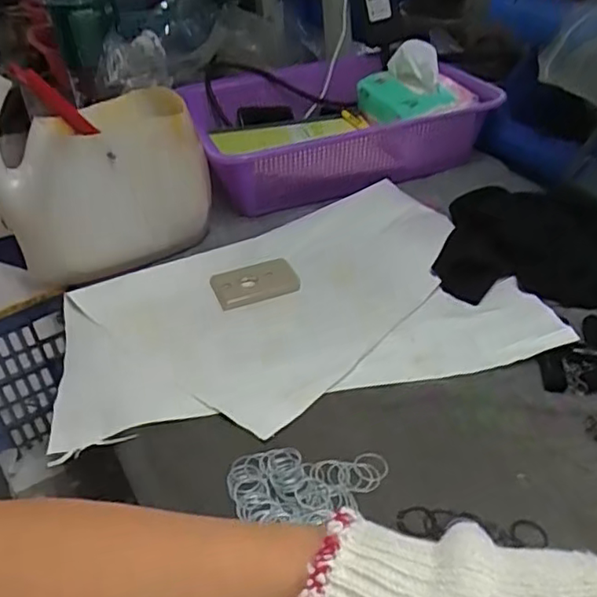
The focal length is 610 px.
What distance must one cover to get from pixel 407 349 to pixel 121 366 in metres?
0.239

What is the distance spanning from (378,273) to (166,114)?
0.801 feet

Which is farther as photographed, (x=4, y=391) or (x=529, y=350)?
(x=4, y=391)

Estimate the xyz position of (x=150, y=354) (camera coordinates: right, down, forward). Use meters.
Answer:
(-0.127, 0.048, 0.525)

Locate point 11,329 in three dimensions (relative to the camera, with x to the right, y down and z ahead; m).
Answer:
(-0.374, 0.040, 0.791)

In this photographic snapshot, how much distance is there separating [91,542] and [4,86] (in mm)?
400

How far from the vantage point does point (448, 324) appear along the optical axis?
1.688 feet

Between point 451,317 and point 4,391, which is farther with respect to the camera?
point 4,391

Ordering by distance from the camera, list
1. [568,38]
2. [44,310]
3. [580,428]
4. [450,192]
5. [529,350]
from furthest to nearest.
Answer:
[44,310], [450,192], [568,38], [529,350], [580,428]

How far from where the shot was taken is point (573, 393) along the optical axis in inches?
17.49

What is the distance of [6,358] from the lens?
80.8 centimetres

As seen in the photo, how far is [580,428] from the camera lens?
1.384 feet

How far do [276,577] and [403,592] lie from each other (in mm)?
50

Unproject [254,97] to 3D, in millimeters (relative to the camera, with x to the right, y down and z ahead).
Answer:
(-57, -261, 795)

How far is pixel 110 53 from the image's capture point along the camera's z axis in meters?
0.876

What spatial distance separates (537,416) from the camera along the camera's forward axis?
1.414ft

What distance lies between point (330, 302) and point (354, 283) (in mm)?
38

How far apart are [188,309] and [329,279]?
13.6 centimetres

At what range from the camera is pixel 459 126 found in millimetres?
695

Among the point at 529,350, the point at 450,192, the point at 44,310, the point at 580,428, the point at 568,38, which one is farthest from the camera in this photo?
the point at 44,310

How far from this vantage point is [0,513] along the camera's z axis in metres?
0.269

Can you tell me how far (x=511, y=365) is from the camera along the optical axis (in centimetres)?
47.2

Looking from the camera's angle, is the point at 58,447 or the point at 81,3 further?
the point at 81,3
